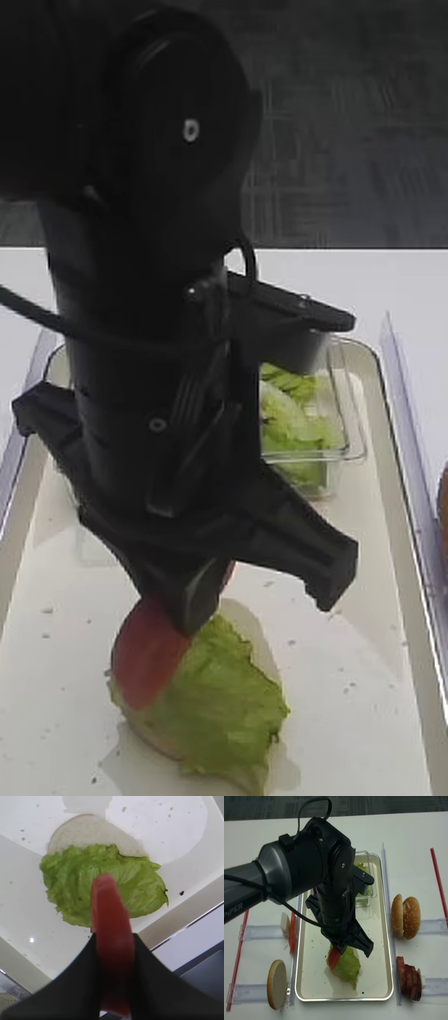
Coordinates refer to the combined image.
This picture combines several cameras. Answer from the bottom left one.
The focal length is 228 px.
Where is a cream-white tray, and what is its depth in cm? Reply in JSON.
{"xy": [1, 889], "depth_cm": 20.8}
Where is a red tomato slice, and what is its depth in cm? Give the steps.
Pixel: (109, 903)
Endpoints: (96, 947), (134, 943)
Size in the image = sqrt((134 - 96)^2 + (947 - 943)^2) = 38 px
Actual size ≈ 1.6 cm
Depth = focal length * actual size / size in the image = 228 * 1.6 / 38 = 9.6 cm
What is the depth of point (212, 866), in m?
0.216
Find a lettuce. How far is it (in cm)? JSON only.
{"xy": [141, 884], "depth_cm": 18.3}
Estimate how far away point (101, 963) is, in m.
0.092
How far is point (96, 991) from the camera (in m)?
0.080
